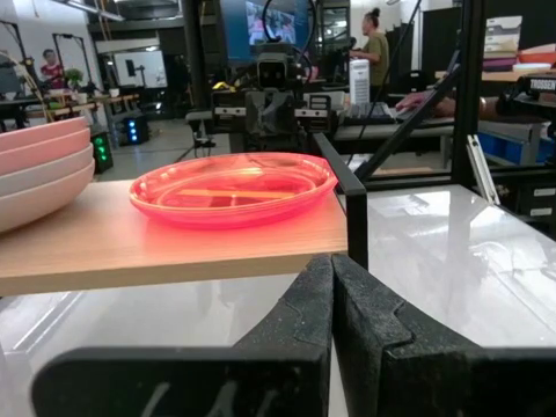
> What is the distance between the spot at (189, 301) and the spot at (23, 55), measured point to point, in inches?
~183.4 inches
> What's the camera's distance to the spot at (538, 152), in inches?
~81.3 inches
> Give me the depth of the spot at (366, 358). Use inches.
~2.6 inches
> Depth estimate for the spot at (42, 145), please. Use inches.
~9.9 inches
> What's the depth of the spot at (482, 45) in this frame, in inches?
~26.3 inches
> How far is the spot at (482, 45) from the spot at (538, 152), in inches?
~70.5 inches
